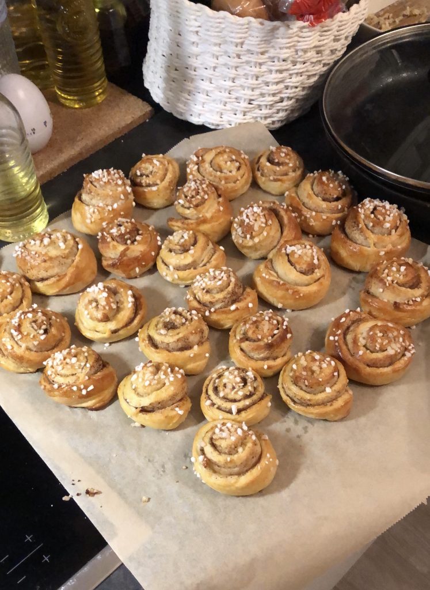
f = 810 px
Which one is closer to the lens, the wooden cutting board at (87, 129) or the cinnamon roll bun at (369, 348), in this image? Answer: The cinnamon roll bun.
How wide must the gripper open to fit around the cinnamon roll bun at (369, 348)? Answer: 7.5 centimeters.
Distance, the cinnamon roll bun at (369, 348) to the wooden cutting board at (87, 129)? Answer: 39.0 centimeters.
